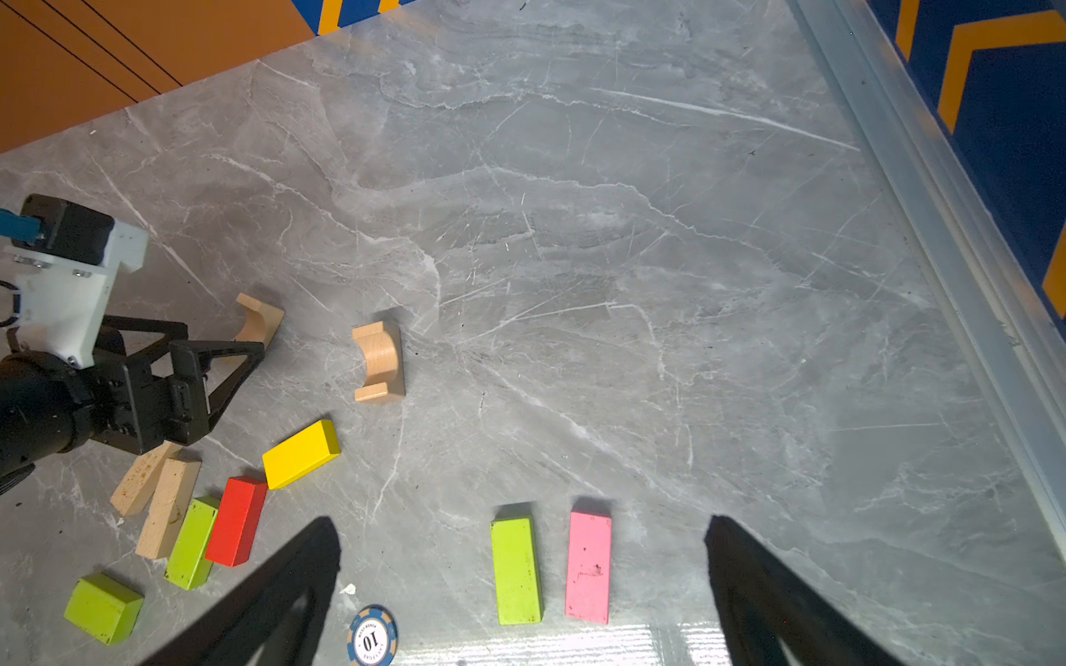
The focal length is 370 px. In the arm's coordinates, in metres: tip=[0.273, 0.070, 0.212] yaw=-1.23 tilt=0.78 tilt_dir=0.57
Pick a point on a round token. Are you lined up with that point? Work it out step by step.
Round token: at (371, 637)
Spot straight below the gripper: (575, 472)
Gap right in the picture ≈ -0.156 m
Gap up in the picture ≈ -0.109 m
Picture right, in the arm's axes = (cos(yaw), sin(yaw)) = (cos(-1.23), sin(-1.23)) = (0.334, -0.942)
Picture up, in the arm's axes = (-sin(yaw), cos(yaw)) = (0.942, 0.334)
Move = gap right × picture right + gap up × picture up = -0.156 × (0.334, -0.942) + (-0.109) × (0.942, 0.334) = (-0.155, 0.111) m
New position = tip + move = (0.273, 0.070) + (-0.155, 0.111) = (0.118, 0.181) m
Length of the move = √((-0.155)² + 0.111²) = 0.191 m
Lined up (within 0.02 m)? 0.191 ≥ 0.02, so no
